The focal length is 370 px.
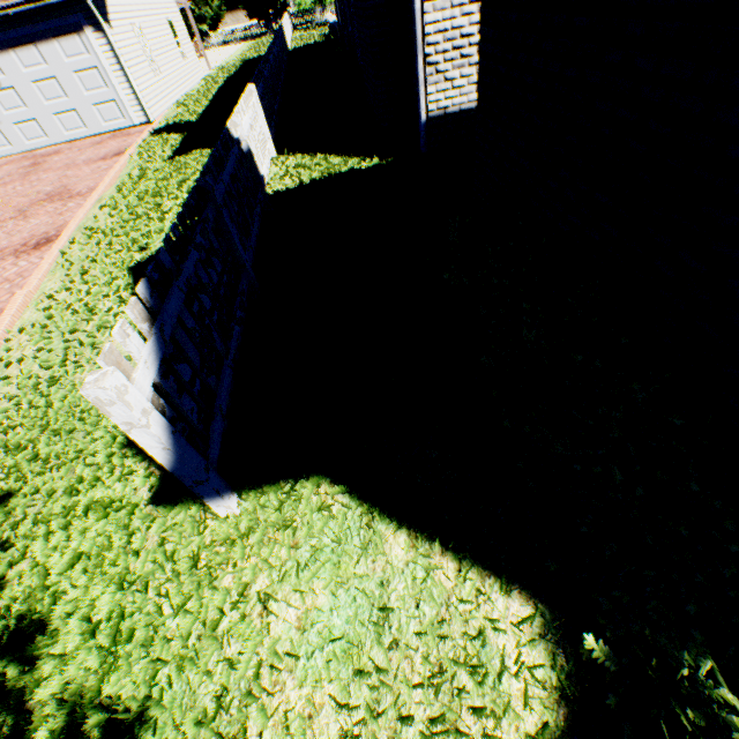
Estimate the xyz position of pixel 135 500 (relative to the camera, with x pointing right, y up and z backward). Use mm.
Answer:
(-1939, -1087, -3064)

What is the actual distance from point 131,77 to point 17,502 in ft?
49.4

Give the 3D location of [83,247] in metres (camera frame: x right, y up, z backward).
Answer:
(-5.51, 2.35, -7.12)

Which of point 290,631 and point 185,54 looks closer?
point 290,631

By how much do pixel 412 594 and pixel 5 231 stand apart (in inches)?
446

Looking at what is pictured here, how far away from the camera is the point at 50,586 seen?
2932 millimetres

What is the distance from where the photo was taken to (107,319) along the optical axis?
545cm

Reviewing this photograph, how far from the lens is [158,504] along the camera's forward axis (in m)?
2.90

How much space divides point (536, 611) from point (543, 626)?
0.30 ft

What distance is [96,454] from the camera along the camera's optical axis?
3492 millimetres

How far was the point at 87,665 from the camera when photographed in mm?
2357

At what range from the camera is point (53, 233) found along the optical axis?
7762 millimetres

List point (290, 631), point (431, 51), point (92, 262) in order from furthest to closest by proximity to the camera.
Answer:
point (92, 262)
point (431, 51)
point (290, 631)

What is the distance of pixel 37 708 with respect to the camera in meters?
2.45

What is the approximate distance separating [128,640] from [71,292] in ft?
19.4

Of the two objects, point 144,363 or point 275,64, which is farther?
point 275,64

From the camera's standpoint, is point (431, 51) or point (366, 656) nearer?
point (366, 656)

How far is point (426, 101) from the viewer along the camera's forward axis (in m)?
5.97

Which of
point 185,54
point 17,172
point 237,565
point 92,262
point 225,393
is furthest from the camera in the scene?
point 185,54

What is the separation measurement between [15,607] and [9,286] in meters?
5.99

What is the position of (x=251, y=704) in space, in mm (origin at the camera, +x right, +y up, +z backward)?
(-624, -1769, -1948)

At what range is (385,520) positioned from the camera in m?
2.56

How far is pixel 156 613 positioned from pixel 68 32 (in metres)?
17.5
